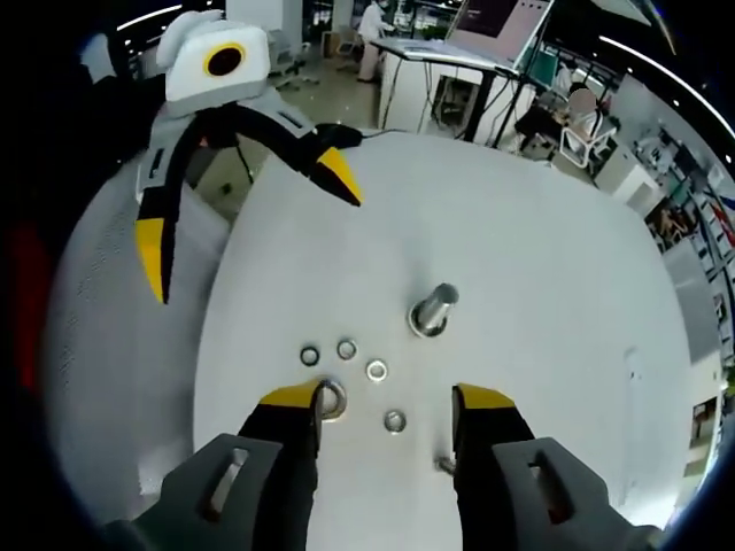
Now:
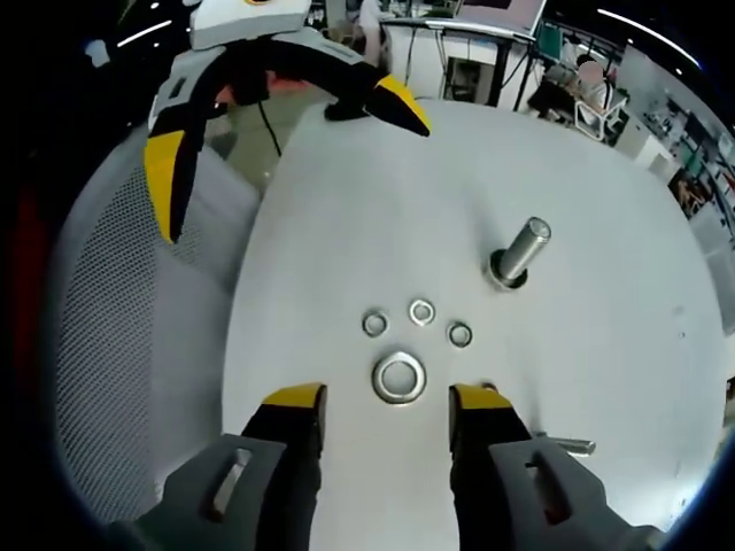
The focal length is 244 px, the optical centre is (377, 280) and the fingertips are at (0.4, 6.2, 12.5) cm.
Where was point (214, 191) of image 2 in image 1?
[191, 227]
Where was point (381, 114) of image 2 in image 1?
[322, 184]
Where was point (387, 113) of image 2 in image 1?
[326, 184]
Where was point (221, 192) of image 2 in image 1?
[197, 227]
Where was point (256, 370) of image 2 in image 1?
[222, 383]
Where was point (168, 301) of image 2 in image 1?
[152, 315]
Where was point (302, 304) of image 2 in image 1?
[256, 333]
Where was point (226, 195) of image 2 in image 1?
[201, 230]
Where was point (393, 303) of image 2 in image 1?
[324, 340]
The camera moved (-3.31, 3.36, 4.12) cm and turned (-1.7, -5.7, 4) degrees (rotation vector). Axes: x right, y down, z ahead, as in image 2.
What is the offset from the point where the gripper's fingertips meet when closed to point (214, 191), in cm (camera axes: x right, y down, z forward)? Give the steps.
Same point in image 1: (191, 227)
Lens distortion: too large to triangulate
Depth ~ 19.0 cm
Right of the camera ~ -16.2 cm
Down from the camera ~ -8.9 cm
From the fingertips = (right, down, depth) - fingertips = (-16.2, -8.9, 19.0) - (0.4, 6.2, 12.5) = (-16.6, -15.1, 6.5) cm
Between the fingers? no
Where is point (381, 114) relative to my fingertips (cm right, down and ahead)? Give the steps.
Same point in image 1: (322, 184)
Lens distortion: too large to triangulate
Depth ~ 13.7 cm
Right of the camera ~ 0.3 cm
Down from the camera ~ -11.2 cm
From the fingertips = (right, down, depth) - fingertips = (0.3, -11.2, 13.7) - (0.4, 6.2, 12.5) = (-0.1, -17.4, 1.2) cm
Between the fingers? no
